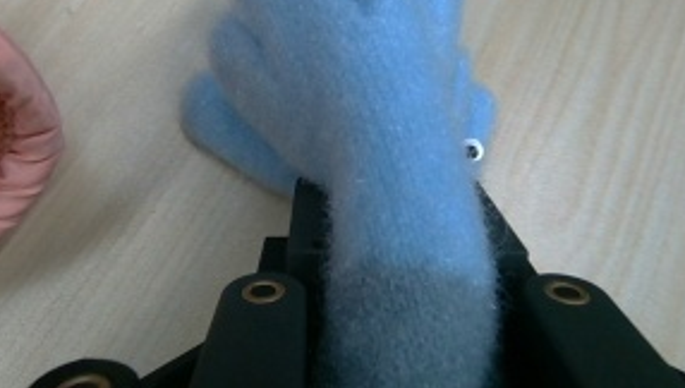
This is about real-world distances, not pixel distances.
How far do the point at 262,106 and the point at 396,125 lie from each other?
1.10 inches

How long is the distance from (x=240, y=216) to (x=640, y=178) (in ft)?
0.347

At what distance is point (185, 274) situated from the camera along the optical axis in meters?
0.110

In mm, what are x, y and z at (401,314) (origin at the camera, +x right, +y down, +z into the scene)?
(8, 17, 72)

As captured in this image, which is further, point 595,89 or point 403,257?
point 595,89

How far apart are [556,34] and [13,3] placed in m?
0.143

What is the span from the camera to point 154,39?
12.5cm

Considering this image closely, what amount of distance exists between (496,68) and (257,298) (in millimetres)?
102

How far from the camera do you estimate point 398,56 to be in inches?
3.21

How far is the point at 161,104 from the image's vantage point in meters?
0.120

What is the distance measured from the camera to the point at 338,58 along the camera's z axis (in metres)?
0.081

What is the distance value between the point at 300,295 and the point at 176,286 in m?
0.048

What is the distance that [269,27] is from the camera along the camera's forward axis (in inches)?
3.46

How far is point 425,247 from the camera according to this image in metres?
0.074

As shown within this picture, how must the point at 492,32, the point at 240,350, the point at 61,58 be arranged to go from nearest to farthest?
1. the point at 240,350
2. the point at 61,58
3. the point at 492,32

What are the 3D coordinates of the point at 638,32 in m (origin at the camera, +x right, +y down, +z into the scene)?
(0.090, -0.049, 0.156)

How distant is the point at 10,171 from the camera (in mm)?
87

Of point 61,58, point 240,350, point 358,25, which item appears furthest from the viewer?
point 61,58

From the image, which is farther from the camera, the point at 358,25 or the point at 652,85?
the point at 652,85

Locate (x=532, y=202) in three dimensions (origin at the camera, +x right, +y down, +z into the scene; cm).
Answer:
(4.8, 0.2, 13.1)

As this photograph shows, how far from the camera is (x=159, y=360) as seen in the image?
104 millimetres
